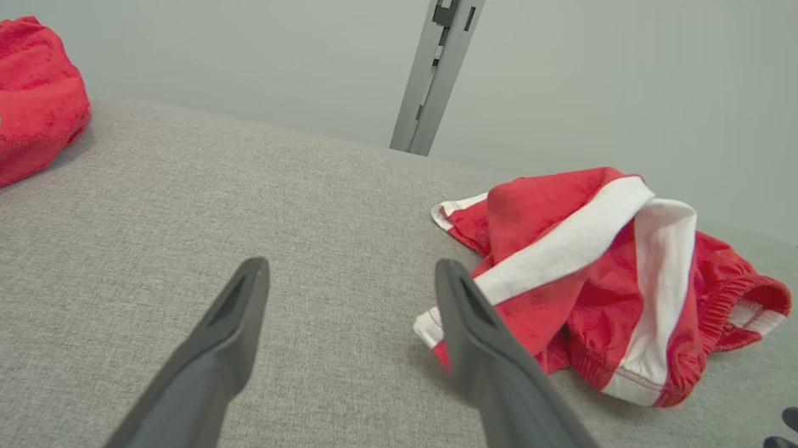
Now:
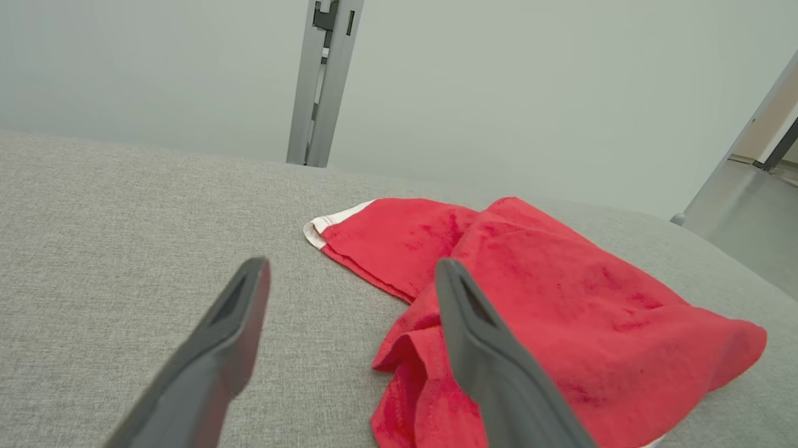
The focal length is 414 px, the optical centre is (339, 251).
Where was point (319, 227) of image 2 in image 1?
[447, 211]
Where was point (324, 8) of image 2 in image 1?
[446, 4]
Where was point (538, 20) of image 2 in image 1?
[669, 24]
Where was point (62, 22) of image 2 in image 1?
[203, 10]
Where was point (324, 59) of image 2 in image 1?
[436, 61]
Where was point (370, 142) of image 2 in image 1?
[473, 139]
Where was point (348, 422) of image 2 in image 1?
hidden
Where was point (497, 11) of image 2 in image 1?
[625, 13]
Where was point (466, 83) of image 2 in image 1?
[582, 85]
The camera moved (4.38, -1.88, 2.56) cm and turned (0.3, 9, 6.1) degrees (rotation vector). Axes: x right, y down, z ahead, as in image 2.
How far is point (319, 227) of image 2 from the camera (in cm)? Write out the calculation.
Match in image 1: (447, 211)
Lens distortion: small
With the camera's turn undone = (447, 211) rotated by (-0.3, -9, -6.1) degrees = (375, 207)
Shift in x = 375 - 319 = 56 px
Pixels from centre = 375 - 339 = 36 px
Depth = (focal length * move right - pixels from centre * move ahead) / shift = (414 * 4.38 - 36 * 2.56) / 56 = (1813.32 - 92.16) / 56 = 1721.16 / 56 = 30.7 cm
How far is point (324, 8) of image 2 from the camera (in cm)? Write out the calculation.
Match in image 1: (446, 4)
Lens distortion: small
With the camera's turn undone = (446, 4) rotated by (-0.3, -9, -6.1) degrees = (353, 6)
Shift in x = 353 - 324 = 29 px
Pixels from centre = 353 - 339 = 14 px
Depth = (focal length * move right - pixels from centre * move ahead) / shift = (414 * 4.38 - 14 * 2.56) / 29 = (1813.32 - 35.84) / 29 = 1777.48 / 29 = 61.3 cm
